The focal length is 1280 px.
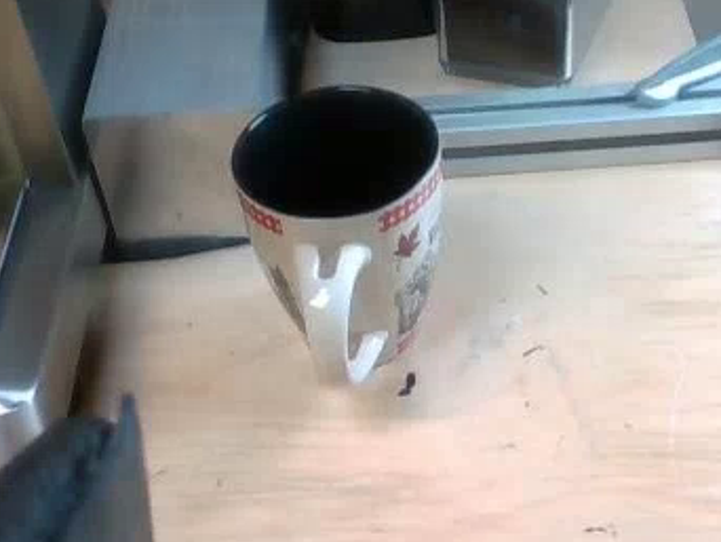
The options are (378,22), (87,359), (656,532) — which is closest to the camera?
(656,532)

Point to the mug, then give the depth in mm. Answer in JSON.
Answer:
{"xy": [342, 220], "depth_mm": 472}

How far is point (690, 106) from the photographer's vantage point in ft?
2.010

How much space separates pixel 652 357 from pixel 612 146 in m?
0.132

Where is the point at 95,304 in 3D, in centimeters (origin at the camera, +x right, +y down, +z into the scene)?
(-12.0, 1.5, 59.9)

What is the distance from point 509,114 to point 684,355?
0.156 metres

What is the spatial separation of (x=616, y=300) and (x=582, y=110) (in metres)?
0.107

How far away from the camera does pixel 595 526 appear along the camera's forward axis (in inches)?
19.01

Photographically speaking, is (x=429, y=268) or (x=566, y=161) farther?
(x=566, y=161)

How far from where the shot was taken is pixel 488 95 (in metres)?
0.641

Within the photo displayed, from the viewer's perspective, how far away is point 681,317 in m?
0.555

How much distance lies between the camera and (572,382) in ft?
1.754

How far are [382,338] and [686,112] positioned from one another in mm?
197

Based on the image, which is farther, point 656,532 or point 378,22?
point 378,22

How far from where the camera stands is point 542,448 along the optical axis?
512mm

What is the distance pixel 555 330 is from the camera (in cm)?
55.8

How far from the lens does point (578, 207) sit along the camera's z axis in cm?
61.4

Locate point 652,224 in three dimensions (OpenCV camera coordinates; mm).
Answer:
(138, -22, 600)
